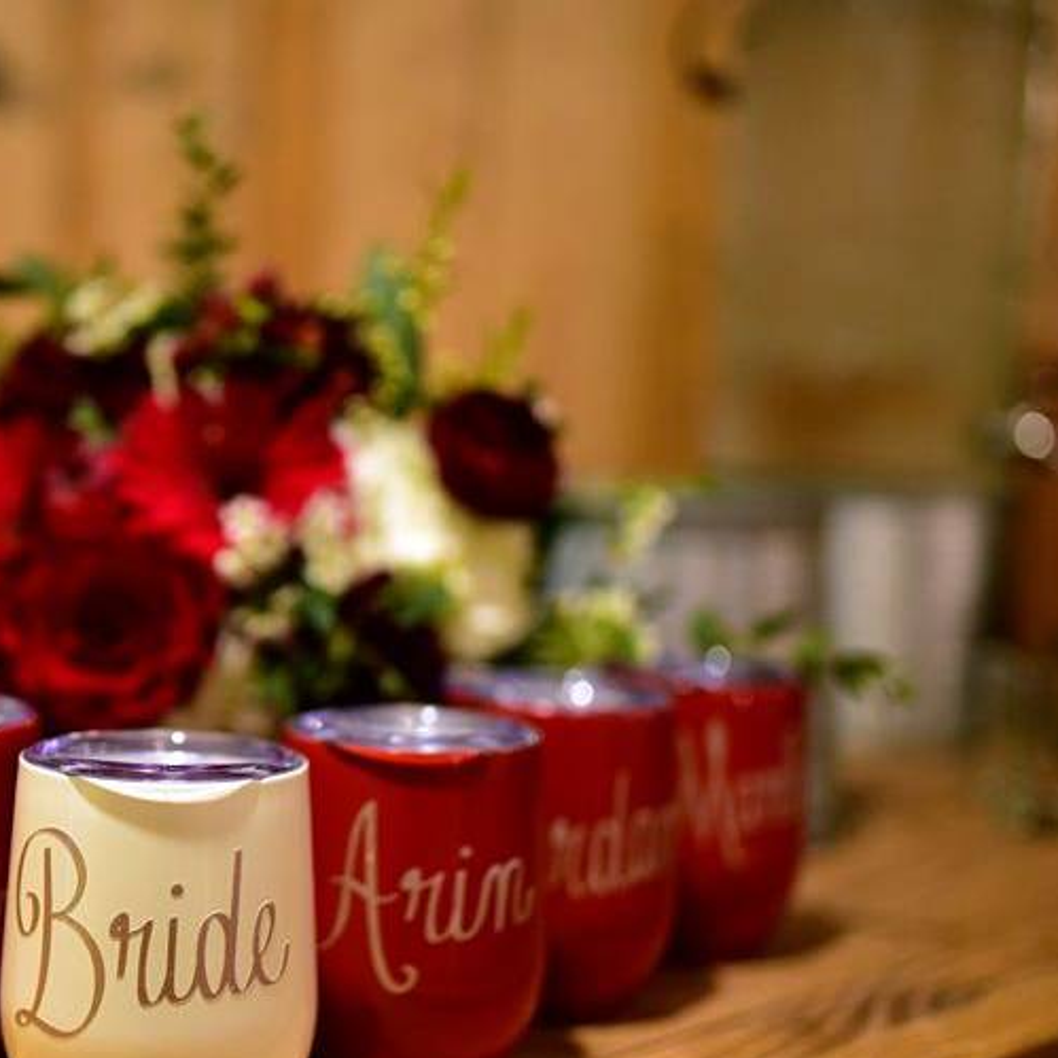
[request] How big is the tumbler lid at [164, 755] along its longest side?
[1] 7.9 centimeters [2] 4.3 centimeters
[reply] 1
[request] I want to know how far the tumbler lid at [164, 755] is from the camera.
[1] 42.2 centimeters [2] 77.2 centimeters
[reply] 2
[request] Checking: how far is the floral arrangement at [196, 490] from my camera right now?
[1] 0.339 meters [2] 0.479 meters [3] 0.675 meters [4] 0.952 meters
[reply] 4
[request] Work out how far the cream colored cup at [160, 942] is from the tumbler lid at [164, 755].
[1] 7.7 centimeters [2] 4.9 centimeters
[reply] 1
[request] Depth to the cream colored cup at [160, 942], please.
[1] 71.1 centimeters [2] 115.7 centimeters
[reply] 1
